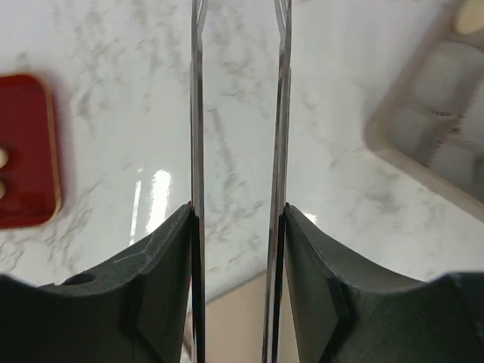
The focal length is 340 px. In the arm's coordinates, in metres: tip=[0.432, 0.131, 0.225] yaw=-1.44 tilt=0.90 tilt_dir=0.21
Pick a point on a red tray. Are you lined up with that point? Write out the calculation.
Red tray: at (17, 111)
Where the gripper would land if lowered vertically: (259, 190)
Offset right in the picture ≈ -0.273 m
Offset up in the picture ≈ 0.090 m
Picture right, in the arm's axes = (cos(yaw), sin(yaw)) = (cos(-1.44), sin(-1.44)) = (0.130, -0.991)
Picture up, in the arm's axes = (-sin(yaw), cos(yaw)) = (0.991, 0.130)
Move = offset right * picture right + offset up * picture up = -0.273 * (0.130, -0.991) + 0.090 * (0.991, 0.130) = (0.054, 0.282) m
Target = tip + move = (0.432, 0.131) + (0.054, 0.282) = (0.486, 0.413) m
Distance to move = sqrt(0.054^2 + 0.282^2) = 0.287 m
Lined up (within 0.02 m)? 0.287 >= 0.02, so no
